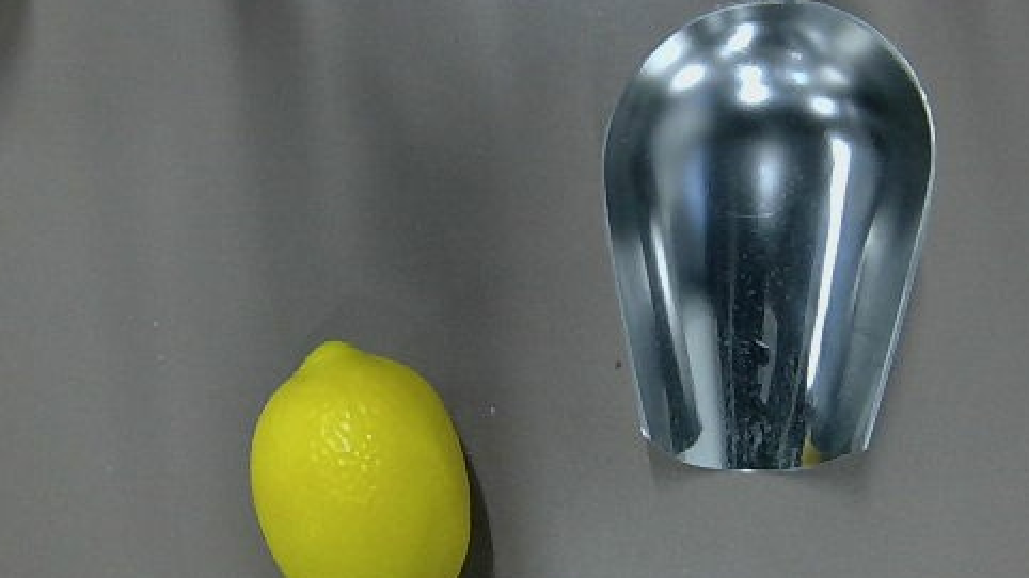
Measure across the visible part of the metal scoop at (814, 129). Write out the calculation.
Physical size: about 9.5 cm
Endpoints: (609, 129), (933, 129)
Size in the image = 933 - 609 = 324 px
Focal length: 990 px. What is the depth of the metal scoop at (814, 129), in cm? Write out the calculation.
Depth = focal length * physical size / size in the image = 990 * 9.5 / 324 = 29.0 cm
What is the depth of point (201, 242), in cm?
35.5
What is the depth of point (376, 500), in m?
0.282
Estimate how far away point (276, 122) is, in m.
0.353
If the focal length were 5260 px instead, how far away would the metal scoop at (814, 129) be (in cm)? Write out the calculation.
Depth = focal length * physical size / size in the image = 5260 * 9.5 / 324 = 154.2 cm
